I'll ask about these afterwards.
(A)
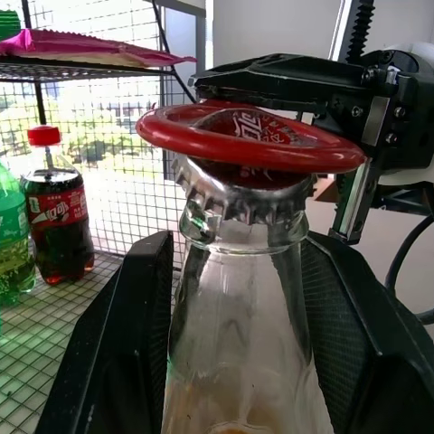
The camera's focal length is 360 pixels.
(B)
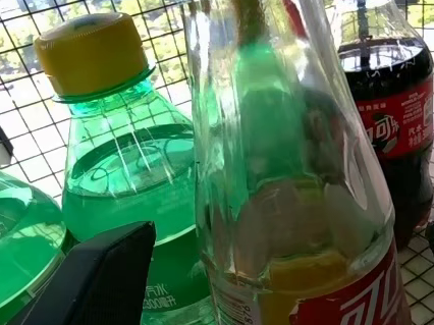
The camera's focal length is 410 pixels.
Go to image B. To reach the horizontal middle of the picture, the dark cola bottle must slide left.
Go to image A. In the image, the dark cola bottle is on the left.
